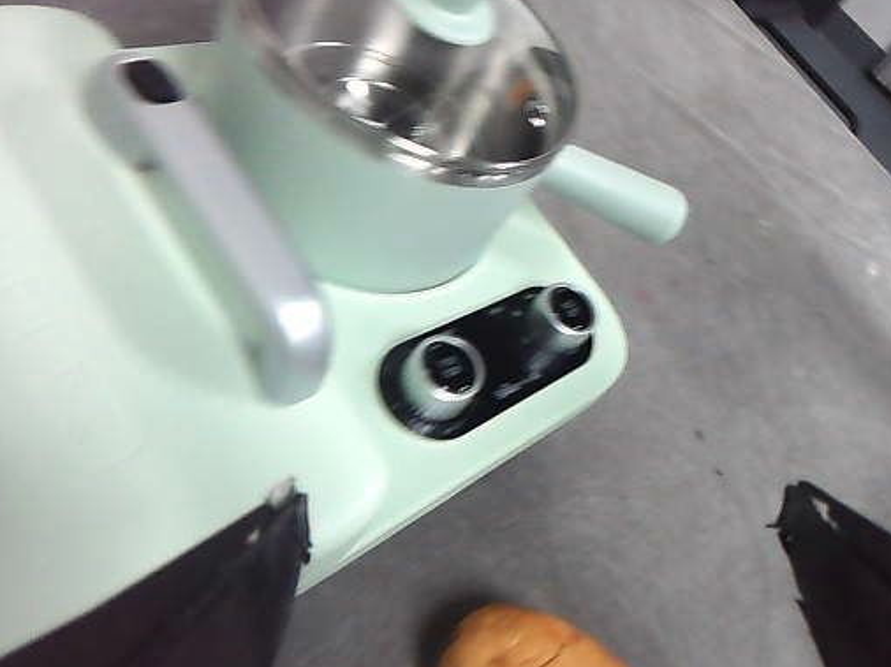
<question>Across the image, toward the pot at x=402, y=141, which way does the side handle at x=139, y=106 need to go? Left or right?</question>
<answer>right</answer>
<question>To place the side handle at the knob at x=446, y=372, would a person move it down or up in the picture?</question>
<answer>down</answer>
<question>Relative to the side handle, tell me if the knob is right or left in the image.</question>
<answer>right</answer>
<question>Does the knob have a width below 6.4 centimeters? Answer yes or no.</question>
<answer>yes</answer>
